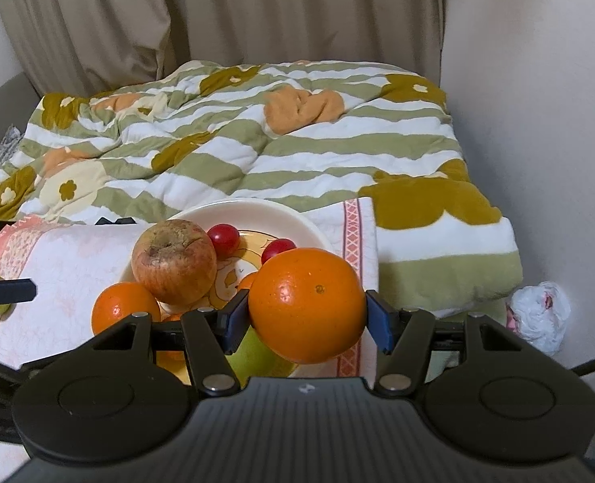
### What is the distance between the camera and the spot at pixel (143, 120)? Tell me briefly.
80.9 centimetres, roughly.

### What is the distance between the camera and the spot at pixel (448, 462)? Tell me briefly.
3.5 centimetres, roughly.

### What is the distance between the camera and the spot at pixel (90, 39)? Tell me briefly.
90.3 centimetres, roughly.

### What is the distance between the camera and the spot at pixel (255, 132)? Tell me briefly.
68.9 centimetres, roughly.

